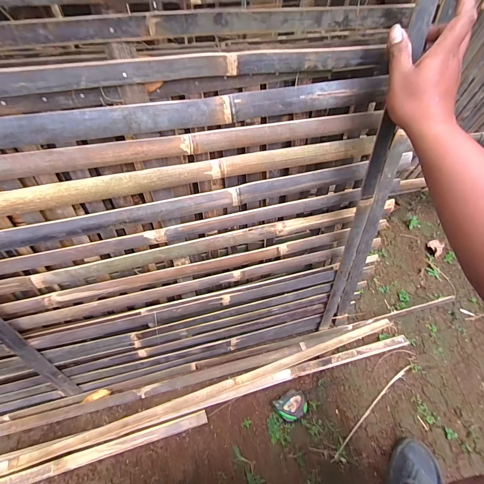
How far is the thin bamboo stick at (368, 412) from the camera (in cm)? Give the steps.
Edge pixels: (409, 364), (332, 460)
Actual size ≈ 32.6 cm
Apparent size = sqrt((409 - 332)^2 + (460 - 364)^2) = 123 px
Focal length ≈ 270 px
Depth = focal length * actual size / apparent size = 270 * 32.6 / 123 = 71.6 cm
